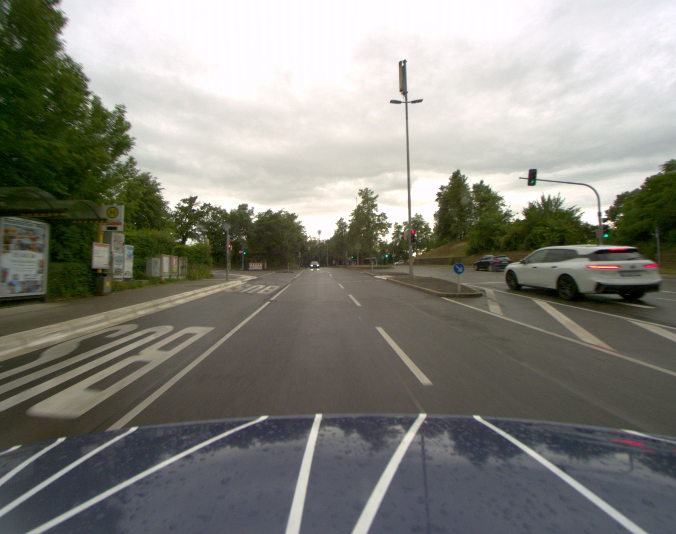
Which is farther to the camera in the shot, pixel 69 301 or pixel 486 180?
pixel 486 180

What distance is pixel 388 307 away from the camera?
33.0 feet

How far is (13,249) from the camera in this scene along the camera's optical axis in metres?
7.24

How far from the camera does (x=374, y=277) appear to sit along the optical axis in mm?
24238

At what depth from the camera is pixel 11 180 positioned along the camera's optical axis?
22.0 ft

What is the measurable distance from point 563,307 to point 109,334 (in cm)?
1206

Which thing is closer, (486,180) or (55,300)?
(55,300)

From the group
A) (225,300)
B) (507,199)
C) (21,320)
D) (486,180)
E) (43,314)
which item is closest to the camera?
(21,320)

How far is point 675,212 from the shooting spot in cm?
2073

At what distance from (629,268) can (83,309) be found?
15.0 meters

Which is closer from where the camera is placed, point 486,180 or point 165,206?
point 165,206

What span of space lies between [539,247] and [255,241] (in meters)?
37.6

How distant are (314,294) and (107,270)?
8.12m

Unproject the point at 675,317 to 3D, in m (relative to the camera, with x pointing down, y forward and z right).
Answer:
(1.18, 7.85, 7.94)

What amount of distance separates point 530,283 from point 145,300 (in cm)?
1362

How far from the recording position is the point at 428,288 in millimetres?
14082

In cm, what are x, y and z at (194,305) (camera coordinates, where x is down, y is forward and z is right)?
(136, 1068, -515)

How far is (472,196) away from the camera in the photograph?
6021 cm

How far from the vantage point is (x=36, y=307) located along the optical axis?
26.4 ft

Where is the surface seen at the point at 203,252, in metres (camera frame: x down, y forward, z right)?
(-1.00, 20.76, -9.44)

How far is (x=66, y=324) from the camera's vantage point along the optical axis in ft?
21.3

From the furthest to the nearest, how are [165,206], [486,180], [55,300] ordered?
[486,180] → [165,206] → [55,300]

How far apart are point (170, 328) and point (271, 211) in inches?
1844
